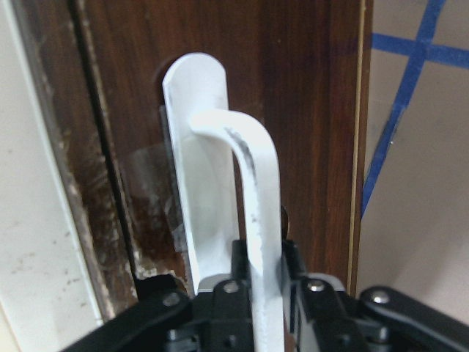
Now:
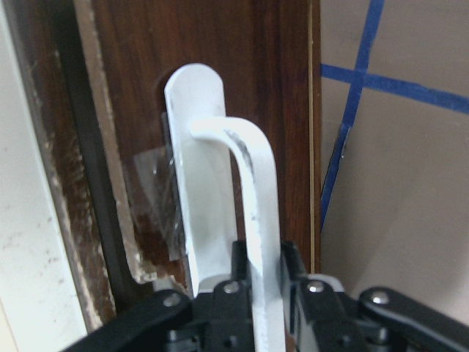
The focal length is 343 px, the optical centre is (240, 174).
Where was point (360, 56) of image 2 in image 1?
[425, 23]
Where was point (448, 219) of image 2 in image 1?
out of view
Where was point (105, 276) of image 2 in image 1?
[134, 295]
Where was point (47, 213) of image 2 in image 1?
[64, 227]
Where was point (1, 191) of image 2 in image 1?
[6, 204]
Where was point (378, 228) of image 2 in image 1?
[430, 223]
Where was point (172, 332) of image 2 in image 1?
on the gripper
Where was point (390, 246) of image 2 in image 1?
[443, 243]
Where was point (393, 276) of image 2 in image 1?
[445, 275]
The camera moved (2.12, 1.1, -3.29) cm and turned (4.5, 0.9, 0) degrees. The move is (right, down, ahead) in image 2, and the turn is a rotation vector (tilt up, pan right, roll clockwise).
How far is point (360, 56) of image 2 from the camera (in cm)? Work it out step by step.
Same point in image 1: (425, 23)
Lens distortion: small
With the camera's turn undone = (425, 23) rotated by (-4.5, -0.9, 0) degrees = (413, 55)
Disparity in x = 413 − 360 = 53 px
Pixels from centre = 413 − 240 = 173 px
Depth = (focal length × move right − pixels from centre × move ahead) / disparity = (343 × 2.12 − 173 × (-3.29)) / 53 = (727.16 − (-569.17)) / 53 = 1296.33 / 53 = 24.5 cm
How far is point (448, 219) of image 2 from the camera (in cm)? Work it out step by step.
Same point in image 1: out of view, so can't triangulate
Estimated depth ≈ 23.7 cm
